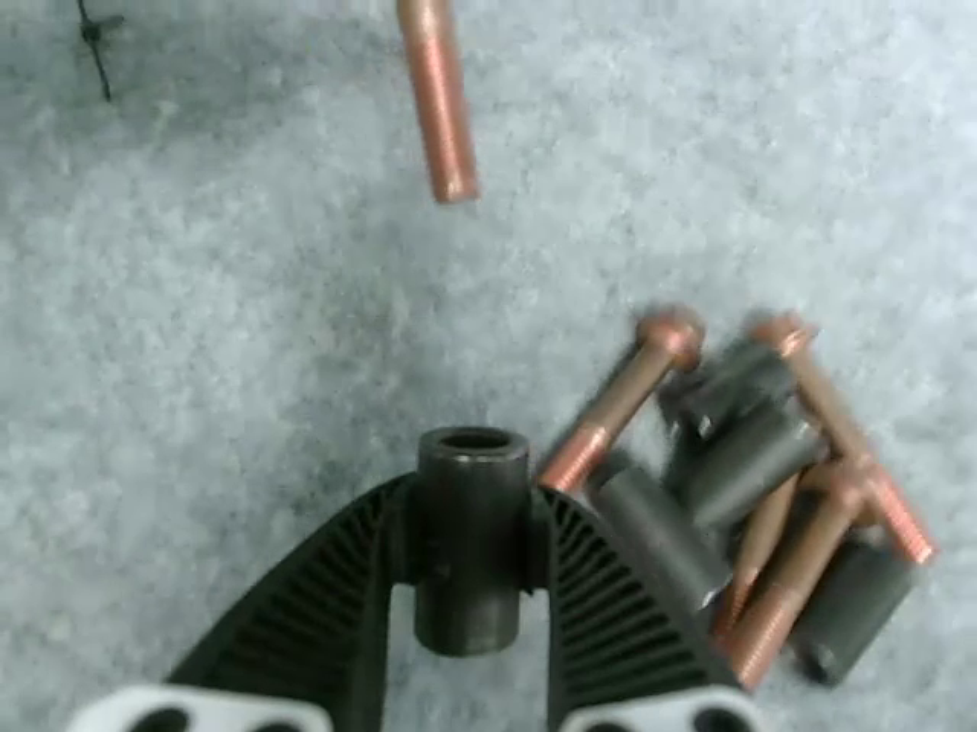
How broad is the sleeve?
22 mm
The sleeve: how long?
38 mm
